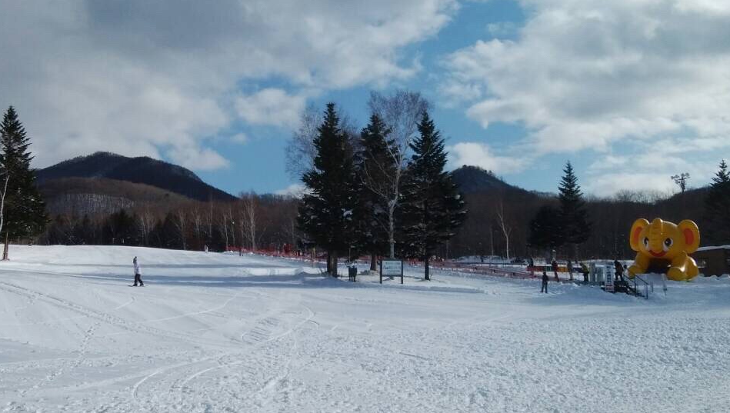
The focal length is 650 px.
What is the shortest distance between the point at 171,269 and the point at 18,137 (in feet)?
70.5

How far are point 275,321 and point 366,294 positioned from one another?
1034 centimetres

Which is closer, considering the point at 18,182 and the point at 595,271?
the point at 595,271

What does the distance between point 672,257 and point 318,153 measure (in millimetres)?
22060

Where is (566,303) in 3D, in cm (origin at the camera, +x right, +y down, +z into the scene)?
(856, 413, 2756)

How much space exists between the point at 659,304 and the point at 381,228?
1795 cm

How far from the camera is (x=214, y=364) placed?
13651mm

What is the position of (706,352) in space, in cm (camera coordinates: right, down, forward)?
(786, 337, 1492)

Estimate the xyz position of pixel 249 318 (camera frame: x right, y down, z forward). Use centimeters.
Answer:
(-372, 363, 2099)

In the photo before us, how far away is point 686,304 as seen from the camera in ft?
88.6

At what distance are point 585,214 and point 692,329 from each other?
49257 mm

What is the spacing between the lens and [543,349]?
52.0 feet

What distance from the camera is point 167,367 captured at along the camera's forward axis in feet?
43.6

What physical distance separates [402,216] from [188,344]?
86.3ft

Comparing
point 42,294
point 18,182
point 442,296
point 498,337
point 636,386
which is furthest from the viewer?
point 18,182

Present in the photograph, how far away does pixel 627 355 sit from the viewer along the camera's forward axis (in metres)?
14.8

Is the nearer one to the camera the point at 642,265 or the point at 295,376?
the point at 295,376

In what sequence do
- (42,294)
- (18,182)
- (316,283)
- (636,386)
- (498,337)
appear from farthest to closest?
1. (18,182)
2. (316,283)
3. (42,294)
4. (498,337)
5. (636,386)

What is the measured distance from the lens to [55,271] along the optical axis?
39141 millimetres

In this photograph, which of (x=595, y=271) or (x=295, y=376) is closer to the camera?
(x=295, y=376)

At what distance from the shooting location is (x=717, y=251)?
147 feet

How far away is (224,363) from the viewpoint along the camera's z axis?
13.8 m

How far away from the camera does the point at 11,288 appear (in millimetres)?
24142
